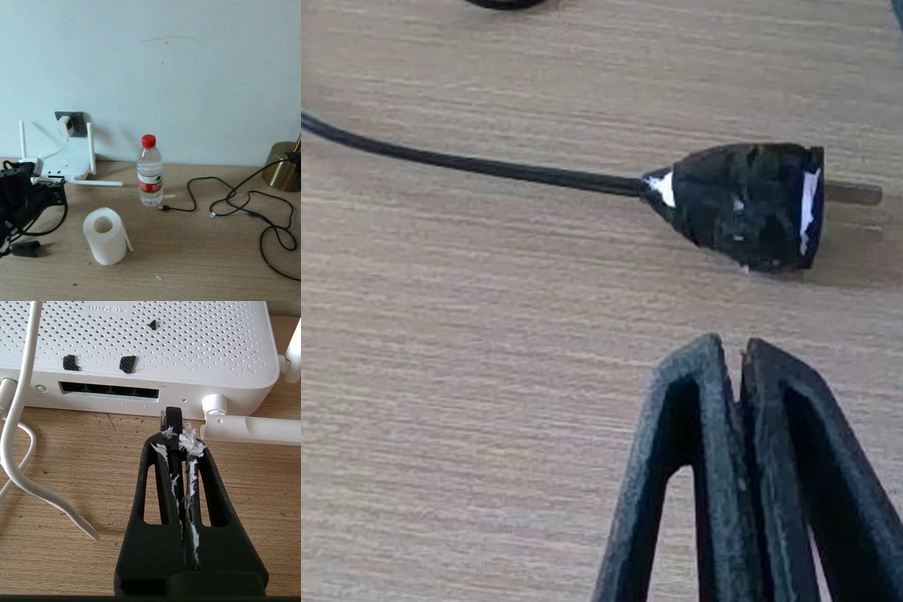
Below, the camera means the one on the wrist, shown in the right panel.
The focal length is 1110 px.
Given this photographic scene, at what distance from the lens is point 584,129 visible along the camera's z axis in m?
0.313

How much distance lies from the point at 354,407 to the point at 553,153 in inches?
3.63

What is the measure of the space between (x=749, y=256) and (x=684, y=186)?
24 mm

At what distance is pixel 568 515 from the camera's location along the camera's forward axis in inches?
9.65

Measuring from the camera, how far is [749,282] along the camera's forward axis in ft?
0.934

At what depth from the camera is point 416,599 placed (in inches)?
9.19

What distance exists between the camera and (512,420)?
0.259 m

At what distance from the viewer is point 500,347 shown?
0.888ft

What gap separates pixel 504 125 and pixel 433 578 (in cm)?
13.3

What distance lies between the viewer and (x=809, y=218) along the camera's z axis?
0.270m

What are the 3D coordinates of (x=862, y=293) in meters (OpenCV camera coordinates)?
(0.067, -0.001, 0.283)

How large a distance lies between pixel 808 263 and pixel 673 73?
0.081m

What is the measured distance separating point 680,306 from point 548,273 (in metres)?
0.035

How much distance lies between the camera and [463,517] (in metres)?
0.245

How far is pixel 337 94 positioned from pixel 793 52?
0.434 feet

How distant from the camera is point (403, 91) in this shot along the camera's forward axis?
1.052ft

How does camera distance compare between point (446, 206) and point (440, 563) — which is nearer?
point (440, 563)

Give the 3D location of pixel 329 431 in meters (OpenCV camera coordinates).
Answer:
(-0.063, 0.030, 0.257)

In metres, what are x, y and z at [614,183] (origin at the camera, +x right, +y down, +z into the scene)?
(0.003, -0.030, 0.292)
